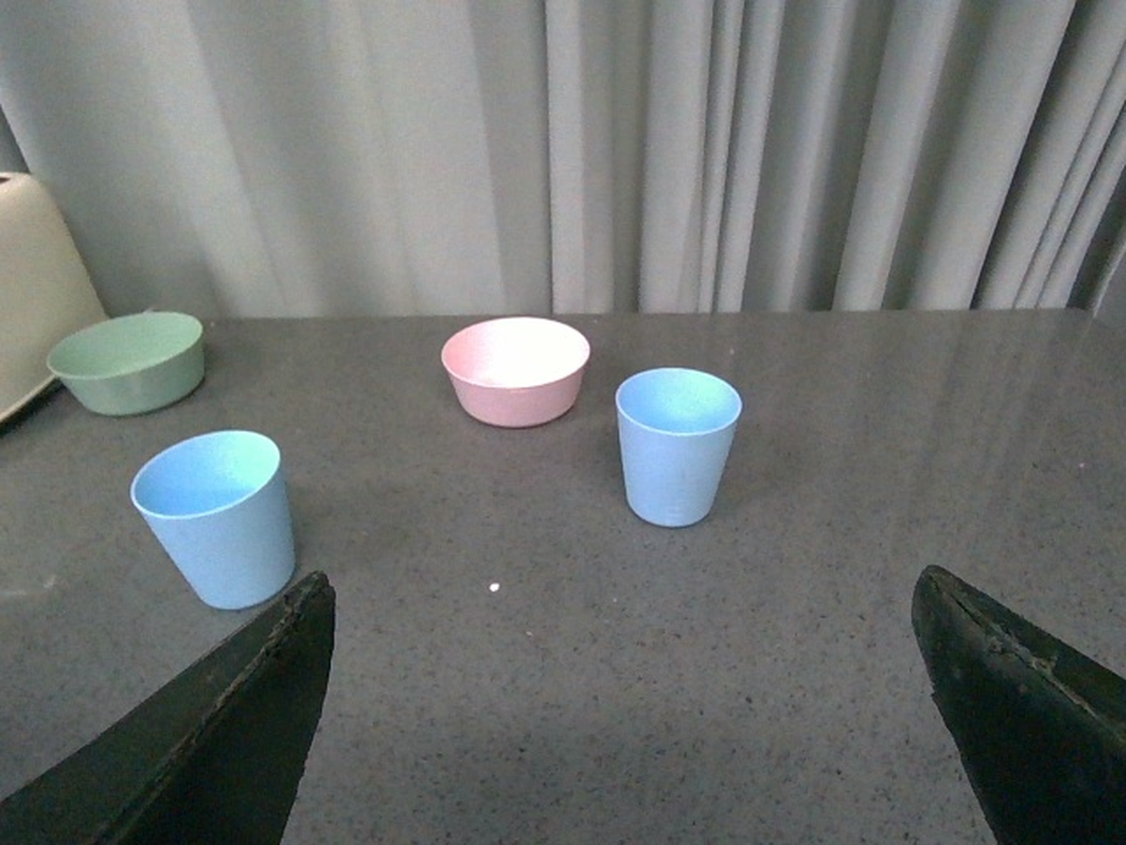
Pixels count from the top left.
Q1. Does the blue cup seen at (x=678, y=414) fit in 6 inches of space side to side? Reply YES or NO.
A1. YES

